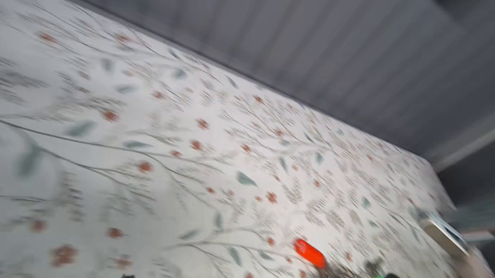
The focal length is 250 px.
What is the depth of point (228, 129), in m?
0.385
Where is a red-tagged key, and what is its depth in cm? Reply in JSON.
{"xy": [307, 251], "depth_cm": 33.5}
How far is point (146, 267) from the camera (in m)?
0.229
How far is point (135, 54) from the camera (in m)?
0.371
